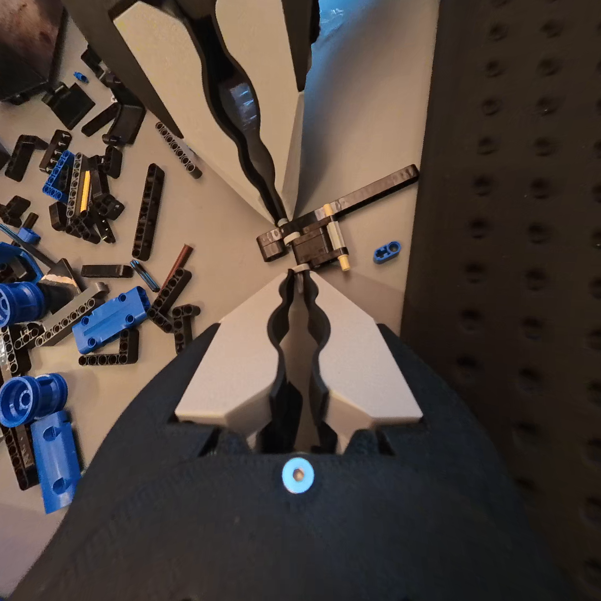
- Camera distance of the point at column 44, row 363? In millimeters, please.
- 185 mm
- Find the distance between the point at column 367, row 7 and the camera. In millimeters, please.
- 174 mm
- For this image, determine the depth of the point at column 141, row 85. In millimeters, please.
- 106 mm
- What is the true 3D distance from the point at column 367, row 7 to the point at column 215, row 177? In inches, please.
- 6.2 in
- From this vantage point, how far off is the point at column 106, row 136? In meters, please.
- 0.191 m
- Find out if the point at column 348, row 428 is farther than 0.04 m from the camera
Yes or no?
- yes
